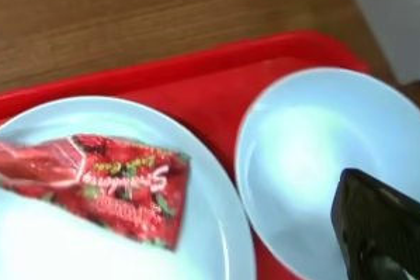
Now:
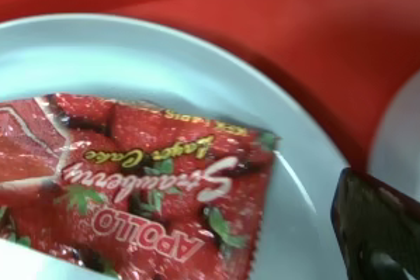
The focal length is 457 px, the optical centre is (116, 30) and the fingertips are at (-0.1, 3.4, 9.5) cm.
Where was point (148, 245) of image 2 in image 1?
[126, 215]
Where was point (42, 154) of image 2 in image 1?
[71, 166]
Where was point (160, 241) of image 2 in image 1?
[132, 213]
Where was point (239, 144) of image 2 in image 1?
[168, 159]
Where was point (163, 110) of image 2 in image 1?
[130, 142]
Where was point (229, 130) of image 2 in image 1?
[163, 152]
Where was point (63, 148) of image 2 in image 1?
[82, 162]
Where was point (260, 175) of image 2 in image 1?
[181, 176]
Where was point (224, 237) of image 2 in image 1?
[165, 209]
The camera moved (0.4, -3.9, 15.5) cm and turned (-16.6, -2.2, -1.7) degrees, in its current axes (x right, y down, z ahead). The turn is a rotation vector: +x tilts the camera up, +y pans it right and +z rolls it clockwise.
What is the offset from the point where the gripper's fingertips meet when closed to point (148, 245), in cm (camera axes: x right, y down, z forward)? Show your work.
In image 1: (126, 215)
Lens distortion: small
With the camera's turn undone = (126, 215) rotated by (16.6, 2.2, 1.7) degrees = (139, 74)
Disparity in y = 74 - 245 = -171 px
Pixels from centre = 74 - 30 = 44 px
Depth = (focal length · move down - pixels from centre · move ahead) / disparity = (457 · (-3.9) - 44 · 15.5) / (-171) = (-1782.3 - 682) / (-171) = -2464.3 / (-171) = 14.4 cm
Right of the camera = (x - centre x) · depth / focal length = (148 - 116) · 14.4 / 457 = 1.0 cm
Down from the camera = (y - centre y) · depth / focal length = (245 - 30) · 14.4 / 457 = 6.8 cm
From the fingertips = (right, down, depth) - fingertips = (1.0, 6.8, 14.4) - (-0.1, 3.4, 9.5) = (1.1, 3.4, 4.9) cm
Would the fingertips close on that exact spot? no
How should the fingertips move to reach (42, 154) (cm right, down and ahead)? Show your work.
In image 1: (71, 166)
Lens distortion: small
With the camera's turn undone = (71, 166) rotated by (16.6, 2.2, 1.7) degrees = (88, 29)
Disparity in y = 29 - 154 = -125 px
Pixels from centre = 29 - 30 = -1 px
Depth = (focal length · move down - pixels from centre · move ahead) / disparity = (457 · (-3.9) - (-1) · 15.5) / (-125) = (-1782.3 - (-15.5)) / (-125) = -1766.8 / (-125) = 14.1 cm
Right of the camera = (x - centre x) · depth / focal length = (42 - 116) · 14.1 / 457 = -2.3 cm
Down from the camera = (y - centre y) · depth / focal length = (154 - 30) · 14.1 / 457 = 3.8 cm
From the fingertips = (right, down, depth) - fingertips = (-2.3, 3.8, 14.1) - (-0.1, 3.4, 9.5) = (-2.2, 0.4, 4.6) cm
Would the fingertips close on that exact spot? no
